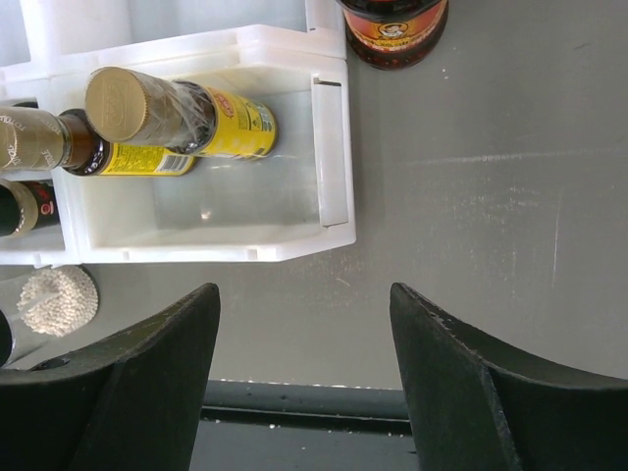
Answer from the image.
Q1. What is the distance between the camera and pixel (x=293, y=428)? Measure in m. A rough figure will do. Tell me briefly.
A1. From the viewpoint of this photo, pixel (x=293, y=428) is 0.34 metres away.

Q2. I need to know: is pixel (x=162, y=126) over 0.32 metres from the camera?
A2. no

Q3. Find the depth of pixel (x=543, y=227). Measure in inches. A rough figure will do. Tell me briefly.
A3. Seen from the camera, pixel (x=543, y=227) lies at a depth of 11 inches.

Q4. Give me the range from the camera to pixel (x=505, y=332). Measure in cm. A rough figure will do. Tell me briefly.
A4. Pixel (x=505, y=332) has a depth from the camera of 29 centimetres.

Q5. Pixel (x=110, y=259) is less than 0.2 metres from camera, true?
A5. no

